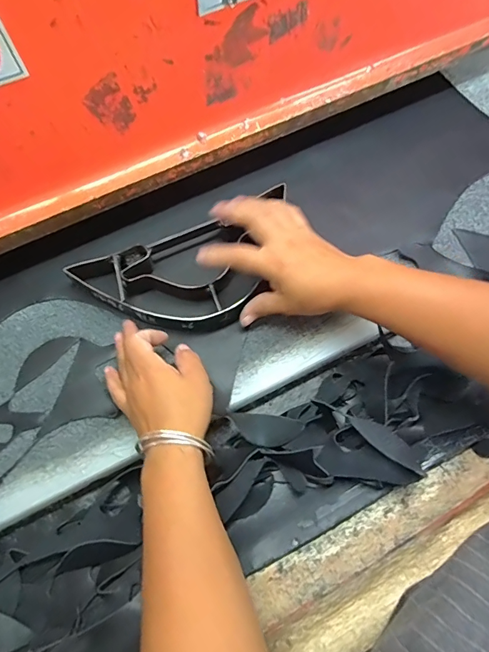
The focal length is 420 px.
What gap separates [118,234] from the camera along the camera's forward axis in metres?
0.537

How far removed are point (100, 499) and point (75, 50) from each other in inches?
16.01

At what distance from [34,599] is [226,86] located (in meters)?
0.534

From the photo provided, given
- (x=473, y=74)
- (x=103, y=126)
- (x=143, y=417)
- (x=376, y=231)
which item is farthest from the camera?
(x=473, y=74)

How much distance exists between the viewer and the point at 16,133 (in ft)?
1.214

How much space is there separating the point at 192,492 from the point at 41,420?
19.5 cm

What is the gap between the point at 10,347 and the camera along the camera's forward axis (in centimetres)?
45.3

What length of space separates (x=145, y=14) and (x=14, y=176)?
0.613ft

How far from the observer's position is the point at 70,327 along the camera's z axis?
46.3cm

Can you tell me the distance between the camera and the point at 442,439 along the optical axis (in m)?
0.433

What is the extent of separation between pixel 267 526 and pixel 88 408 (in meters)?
0.214

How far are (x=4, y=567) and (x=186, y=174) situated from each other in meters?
0.440

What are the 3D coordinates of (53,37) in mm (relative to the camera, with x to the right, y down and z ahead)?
(-147, -221, 322)

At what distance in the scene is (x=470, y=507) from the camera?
1.303 feet

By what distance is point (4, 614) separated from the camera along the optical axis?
38.2 cm

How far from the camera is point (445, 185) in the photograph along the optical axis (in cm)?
54.8

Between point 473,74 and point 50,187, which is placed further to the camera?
point 473,74

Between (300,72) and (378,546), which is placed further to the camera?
(300,72)

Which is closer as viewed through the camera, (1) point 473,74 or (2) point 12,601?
(2) point 12,601

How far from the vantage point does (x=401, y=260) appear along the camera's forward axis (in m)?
0.493

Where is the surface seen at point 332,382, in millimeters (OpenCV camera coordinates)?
(98, 62, 463)

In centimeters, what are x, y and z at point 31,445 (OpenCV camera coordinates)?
(-21.1, 11.8, 41.5)

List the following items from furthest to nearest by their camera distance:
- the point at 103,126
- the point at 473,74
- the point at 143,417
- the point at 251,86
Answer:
the point at 473,74, the point at 251,86, the point at 103,126, the point at 143,417
